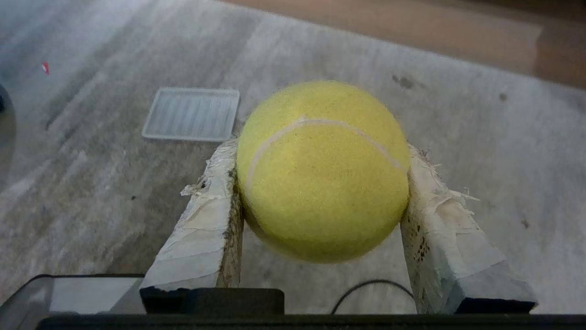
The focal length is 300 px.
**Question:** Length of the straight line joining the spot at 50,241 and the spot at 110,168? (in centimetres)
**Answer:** My estimate is 23.0 cm.

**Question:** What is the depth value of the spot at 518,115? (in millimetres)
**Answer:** The spot at 518,115 sits about 839 mm away.

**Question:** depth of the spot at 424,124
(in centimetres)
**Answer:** Roughly 84.3 cm from the viewpoint.

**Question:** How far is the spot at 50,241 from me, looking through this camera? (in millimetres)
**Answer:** The spot at 50,241 sits about 762 mm away.

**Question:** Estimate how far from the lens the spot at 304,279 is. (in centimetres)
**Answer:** Around 67.8 cm.

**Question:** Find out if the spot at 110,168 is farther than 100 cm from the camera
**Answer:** no

